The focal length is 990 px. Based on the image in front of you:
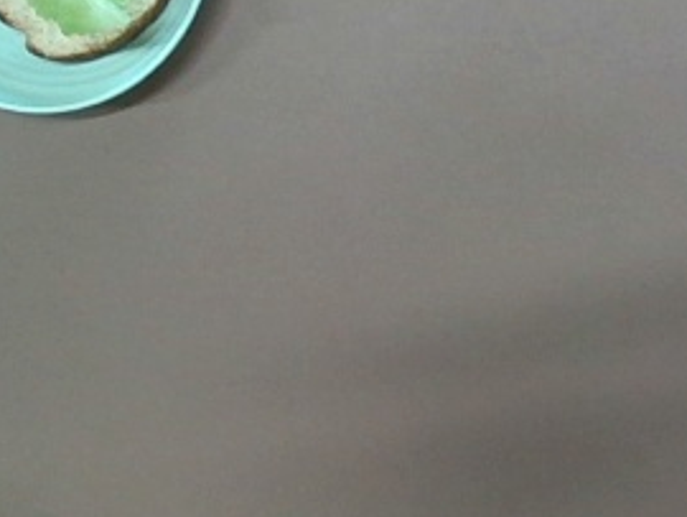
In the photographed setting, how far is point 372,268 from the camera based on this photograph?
21.92 inches

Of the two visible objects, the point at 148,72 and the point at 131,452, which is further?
the point at 131,452

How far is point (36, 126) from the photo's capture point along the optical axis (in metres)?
0.591

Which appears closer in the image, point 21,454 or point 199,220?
point 199,220

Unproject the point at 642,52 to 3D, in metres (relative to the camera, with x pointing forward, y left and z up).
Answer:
(0.499, -0.157, 0.109)

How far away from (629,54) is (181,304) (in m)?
0.287

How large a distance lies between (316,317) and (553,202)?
14.9 centimetres

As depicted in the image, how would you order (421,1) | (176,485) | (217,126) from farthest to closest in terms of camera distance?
(176,485), (217,126), (421,1)

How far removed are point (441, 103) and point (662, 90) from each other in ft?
0.390

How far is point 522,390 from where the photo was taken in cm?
54.8

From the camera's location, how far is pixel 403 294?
555mm

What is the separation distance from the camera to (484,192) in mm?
533

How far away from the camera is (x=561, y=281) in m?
0.531

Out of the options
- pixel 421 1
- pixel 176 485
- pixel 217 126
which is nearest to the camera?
pixel 421 1

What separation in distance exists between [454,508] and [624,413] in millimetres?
113

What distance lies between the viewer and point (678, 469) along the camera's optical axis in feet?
1.748

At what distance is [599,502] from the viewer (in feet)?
1.798

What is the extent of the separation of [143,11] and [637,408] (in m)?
0.340

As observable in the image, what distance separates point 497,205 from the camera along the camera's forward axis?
0.533 m

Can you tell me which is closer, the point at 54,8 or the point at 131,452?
the point at 54,8

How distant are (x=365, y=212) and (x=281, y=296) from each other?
0.226 feet

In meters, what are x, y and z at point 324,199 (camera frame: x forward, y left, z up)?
(0.557, 0.009, 0.033)

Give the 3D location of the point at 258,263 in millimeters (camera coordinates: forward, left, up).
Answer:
(573, 45, -2)
